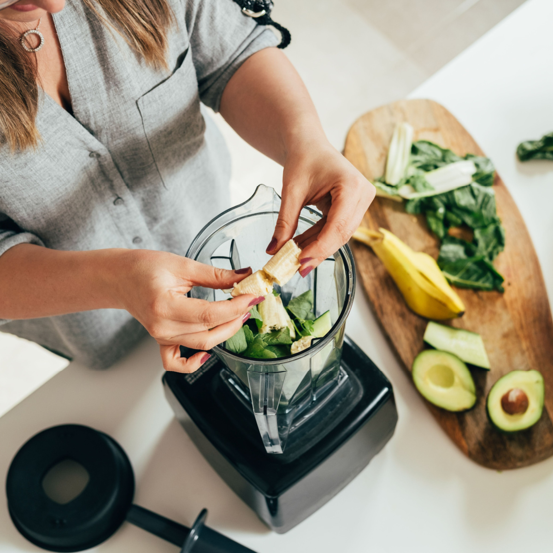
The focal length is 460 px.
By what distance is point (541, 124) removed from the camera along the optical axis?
125cm

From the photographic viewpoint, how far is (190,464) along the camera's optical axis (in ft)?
2.88

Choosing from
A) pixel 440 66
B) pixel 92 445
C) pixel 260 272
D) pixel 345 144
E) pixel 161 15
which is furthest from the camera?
pixel 440 66

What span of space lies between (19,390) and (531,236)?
1.97 meters

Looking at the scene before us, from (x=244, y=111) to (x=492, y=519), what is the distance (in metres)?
0.87

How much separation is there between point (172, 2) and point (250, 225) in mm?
366

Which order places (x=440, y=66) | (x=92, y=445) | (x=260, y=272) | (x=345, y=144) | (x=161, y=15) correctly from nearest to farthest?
(x=260, y=272)
(x=161, y=15)
(x=92, y=445)
(x=345, y=144)
(x=440, y=66)

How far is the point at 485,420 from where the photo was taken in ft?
3.01

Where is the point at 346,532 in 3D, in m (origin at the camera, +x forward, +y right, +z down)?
(0.82, 0.13, 0.46)

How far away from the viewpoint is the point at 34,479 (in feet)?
2.60

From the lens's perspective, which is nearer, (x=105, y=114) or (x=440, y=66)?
(x=105, y=114)

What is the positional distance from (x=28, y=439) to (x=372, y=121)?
110cm

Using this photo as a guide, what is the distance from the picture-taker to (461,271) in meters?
1.04

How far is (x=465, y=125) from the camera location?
4.17 ft

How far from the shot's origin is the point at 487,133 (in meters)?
1.25

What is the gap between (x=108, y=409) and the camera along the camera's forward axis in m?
0.93

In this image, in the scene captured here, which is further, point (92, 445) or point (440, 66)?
point (440, 66)

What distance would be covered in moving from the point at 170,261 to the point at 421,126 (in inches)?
37.3

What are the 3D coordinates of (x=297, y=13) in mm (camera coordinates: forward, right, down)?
(2701, 124, -1550)

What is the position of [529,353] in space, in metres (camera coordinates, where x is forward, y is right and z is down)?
(0.98, 0.54, 0.16)

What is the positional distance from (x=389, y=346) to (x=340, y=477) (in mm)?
321

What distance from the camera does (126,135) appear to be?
0.79 meters

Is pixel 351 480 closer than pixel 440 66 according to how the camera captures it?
Yes
